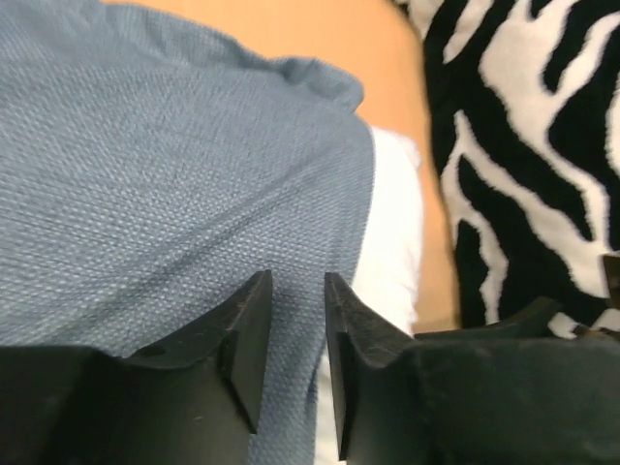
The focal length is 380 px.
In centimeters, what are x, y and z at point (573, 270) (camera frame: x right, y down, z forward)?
(26.2, 3.3, 37.6)

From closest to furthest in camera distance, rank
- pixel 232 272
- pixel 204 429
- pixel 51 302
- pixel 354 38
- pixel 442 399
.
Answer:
pixel 442 399
pixel 204 429
pixel 51 302
pixel 232 272
pixel 354 38

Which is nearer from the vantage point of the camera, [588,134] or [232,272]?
[232,272]

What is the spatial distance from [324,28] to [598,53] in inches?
11.71

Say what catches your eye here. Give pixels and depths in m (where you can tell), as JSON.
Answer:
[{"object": "pillowcase", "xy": [174, 174]}, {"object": "zebra cushion", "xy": [523, 145], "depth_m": 0.402}]

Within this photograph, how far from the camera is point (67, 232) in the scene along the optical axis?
0.456ft

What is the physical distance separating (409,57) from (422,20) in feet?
0.153

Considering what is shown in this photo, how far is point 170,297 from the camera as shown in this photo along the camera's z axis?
0.483 ft

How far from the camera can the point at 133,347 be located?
0.448 feet

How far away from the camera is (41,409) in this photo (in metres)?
0.031

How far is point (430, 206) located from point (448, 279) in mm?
91

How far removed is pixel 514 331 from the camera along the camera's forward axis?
0.293m

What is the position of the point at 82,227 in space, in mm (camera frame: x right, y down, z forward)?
(-87, -4, 142)

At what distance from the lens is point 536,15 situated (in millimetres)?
394

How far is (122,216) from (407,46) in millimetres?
472

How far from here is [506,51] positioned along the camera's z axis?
409 millimetres

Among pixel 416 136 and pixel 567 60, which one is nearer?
pixel 567 60

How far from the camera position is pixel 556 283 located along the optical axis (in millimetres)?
383
